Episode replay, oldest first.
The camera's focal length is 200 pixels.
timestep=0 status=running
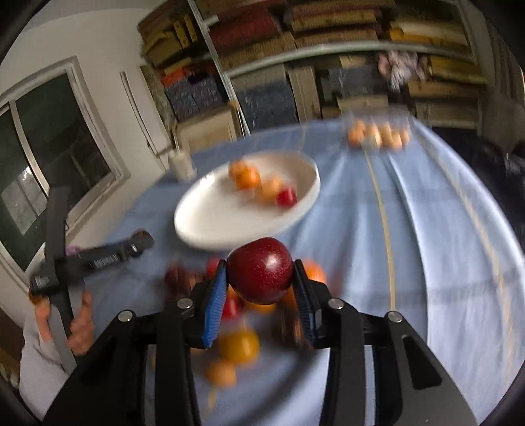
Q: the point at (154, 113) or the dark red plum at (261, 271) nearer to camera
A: the dark red plum at (261, 271)
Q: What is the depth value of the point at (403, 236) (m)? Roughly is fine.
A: 0.20 m
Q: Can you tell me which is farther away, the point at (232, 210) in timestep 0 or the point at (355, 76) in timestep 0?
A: the point at (355, 76) in timestep 0
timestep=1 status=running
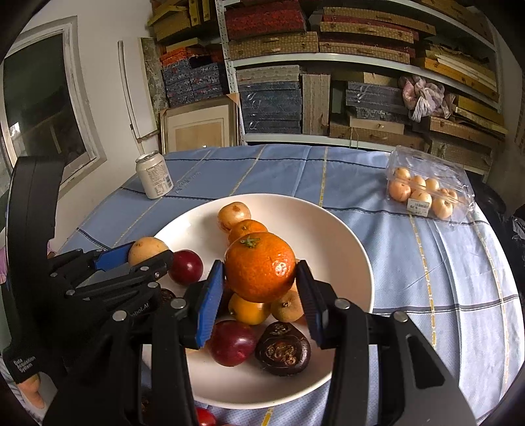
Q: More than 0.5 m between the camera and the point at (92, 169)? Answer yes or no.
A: yes
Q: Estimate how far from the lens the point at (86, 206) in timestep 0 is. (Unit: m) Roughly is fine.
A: 1.01 m
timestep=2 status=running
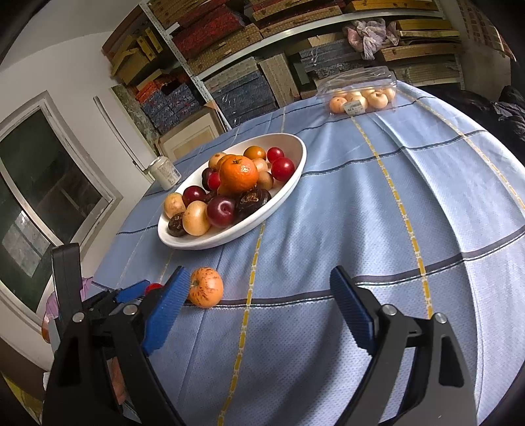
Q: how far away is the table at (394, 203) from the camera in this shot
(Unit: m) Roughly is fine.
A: 0.17 m
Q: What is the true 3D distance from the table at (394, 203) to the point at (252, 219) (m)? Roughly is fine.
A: 0.14 m
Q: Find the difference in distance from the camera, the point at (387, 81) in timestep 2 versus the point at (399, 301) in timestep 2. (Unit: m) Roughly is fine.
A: 0.14 m
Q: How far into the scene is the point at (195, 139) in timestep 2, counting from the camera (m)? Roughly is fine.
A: 1.35 m
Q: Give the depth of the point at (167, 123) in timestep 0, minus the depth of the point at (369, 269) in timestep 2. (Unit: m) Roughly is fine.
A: 1.35 m
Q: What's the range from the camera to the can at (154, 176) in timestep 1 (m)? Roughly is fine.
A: 0.35 m
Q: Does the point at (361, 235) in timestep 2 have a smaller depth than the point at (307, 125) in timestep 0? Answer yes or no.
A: yes
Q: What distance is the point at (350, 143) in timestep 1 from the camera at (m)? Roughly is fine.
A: 1.06 m
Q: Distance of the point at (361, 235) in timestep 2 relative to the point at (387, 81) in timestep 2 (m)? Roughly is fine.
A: 0.31 m
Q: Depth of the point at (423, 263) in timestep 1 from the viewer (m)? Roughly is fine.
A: 0.19 m
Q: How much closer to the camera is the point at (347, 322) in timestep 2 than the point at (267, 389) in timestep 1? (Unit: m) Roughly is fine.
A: 0.03 m
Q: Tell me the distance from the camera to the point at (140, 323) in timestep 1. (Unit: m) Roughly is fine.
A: 0.07 m
